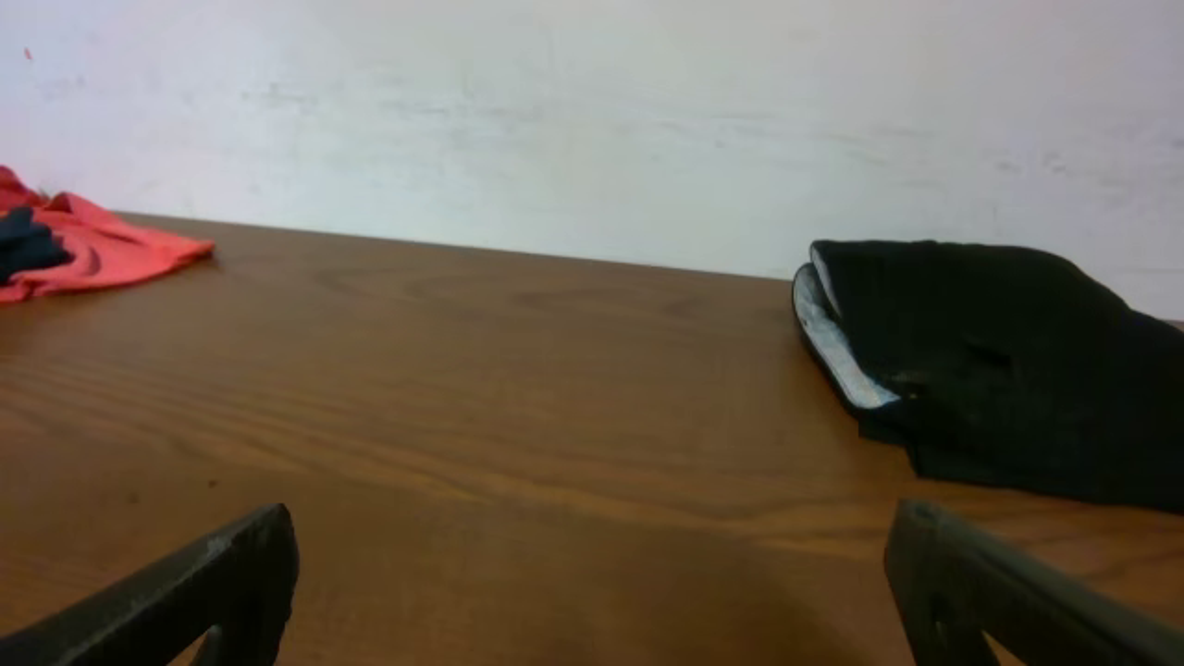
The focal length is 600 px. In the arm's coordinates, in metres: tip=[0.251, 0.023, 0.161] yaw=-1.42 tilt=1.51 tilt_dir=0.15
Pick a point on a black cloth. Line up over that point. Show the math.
Black cloth: at (1033, 372)
Spot straight below the gripper: below the picture
Gap right in the picture ≈ 0.302 m
Gap up in the picture ≈ 0.275 m
Picture right, in the arm's axes = (cos(yaw), sin(yaw)) = (cos(-1.42), sin(-1.42)) = (0.150, -0.989)
Picture up, in the arm's axes = (-sin(yaw), cos(yaw)) = (0.989, 0.150)
Move = gap right * picture right + gap up * picture up = 0.302 * (0.150, -0.989) + 0.275 * (0.989, 0.150) = (0.317, -0.257) m
Goal = tip + move = (0.251, 0.023) + (0.317, -0.257) = (0.568, -0.234) m
Length of the move = sqrt(0.317^2 + (-0.257)^2) = 0.408 m
Already lined up (within 0.02 m)? 0.408 >= 0.02, so no
